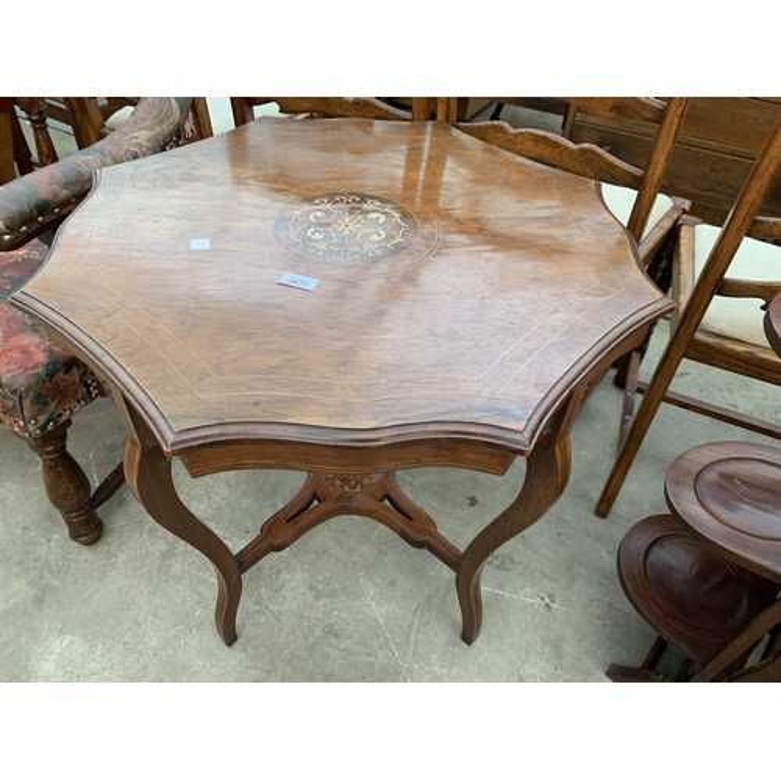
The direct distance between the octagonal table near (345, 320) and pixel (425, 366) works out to 12 cm.
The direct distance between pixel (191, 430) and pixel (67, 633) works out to 65 cm.
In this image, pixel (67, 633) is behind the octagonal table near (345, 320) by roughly 32 cm.
